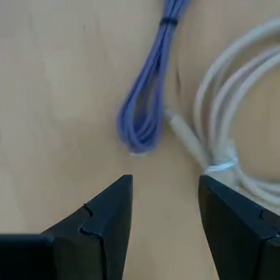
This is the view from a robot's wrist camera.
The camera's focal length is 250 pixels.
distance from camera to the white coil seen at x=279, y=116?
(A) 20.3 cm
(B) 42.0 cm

(A)

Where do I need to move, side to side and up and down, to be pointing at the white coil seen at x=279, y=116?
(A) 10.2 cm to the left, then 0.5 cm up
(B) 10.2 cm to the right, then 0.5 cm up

(B)

